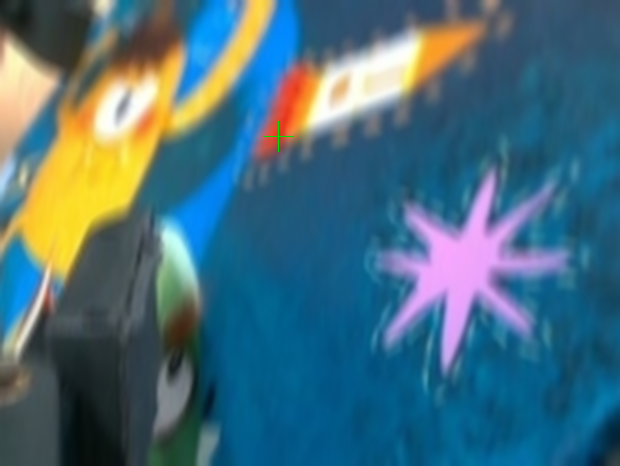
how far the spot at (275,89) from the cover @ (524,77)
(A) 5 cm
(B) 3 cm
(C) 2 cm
A

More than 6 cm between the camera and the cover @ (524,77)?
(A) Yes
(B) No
A

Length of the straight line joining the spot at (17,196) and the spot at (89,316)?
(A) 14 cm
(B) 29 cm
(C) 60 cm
A

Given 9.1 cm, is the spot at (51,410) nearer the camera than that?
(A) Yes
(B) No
A

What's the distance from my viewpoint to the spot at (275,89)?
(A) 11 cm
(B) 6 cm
A

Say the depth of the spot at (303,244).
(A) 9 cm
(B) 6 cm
A

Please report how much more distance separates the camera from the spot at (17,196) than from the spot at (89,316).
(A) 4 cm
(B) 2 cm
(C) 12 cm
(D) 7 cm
C

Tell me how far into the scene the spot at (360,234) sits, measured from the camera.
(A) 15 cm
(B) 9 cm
B

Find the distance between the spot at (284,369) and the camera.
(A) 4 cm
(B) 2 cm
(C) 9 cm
C

